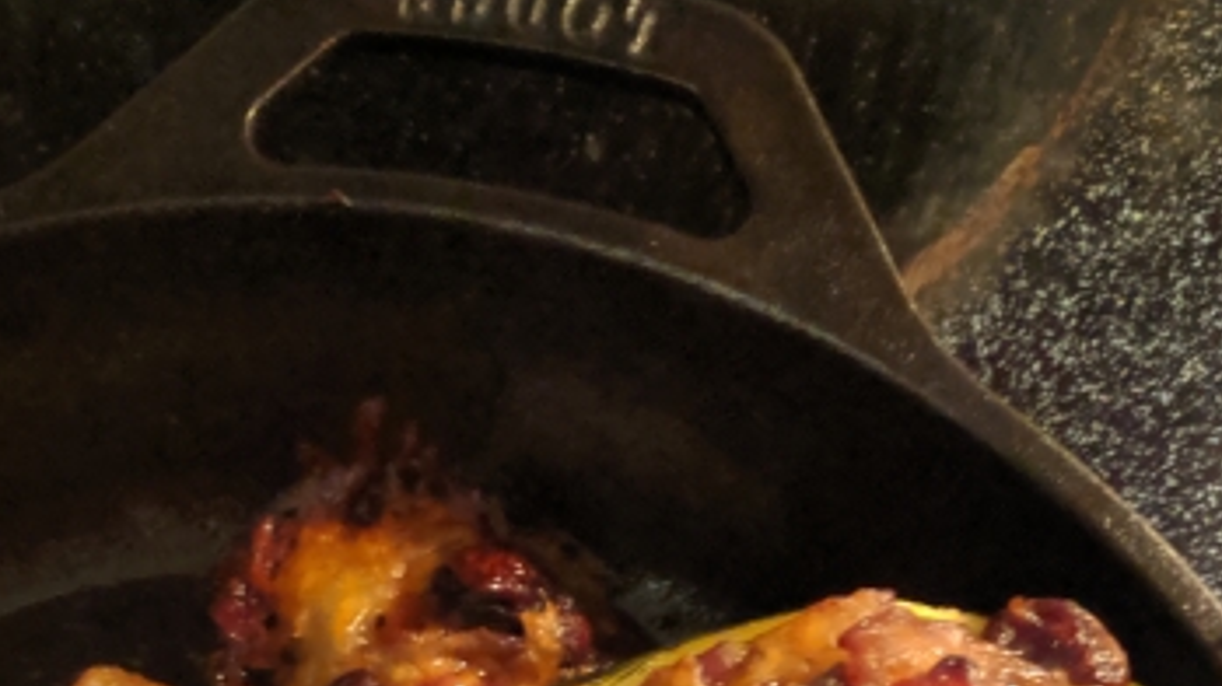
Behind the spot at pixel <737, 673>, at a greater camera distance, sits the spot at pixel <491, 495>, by 8.9 cm.
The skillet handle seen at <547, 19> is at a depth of 38.9 cm.
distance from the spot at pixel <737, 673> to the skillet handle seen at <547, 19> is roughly 9.8 cm
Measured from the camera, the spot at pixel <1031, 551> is 39.5 cm away.
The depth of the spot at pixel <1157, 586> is 37.9 cm.
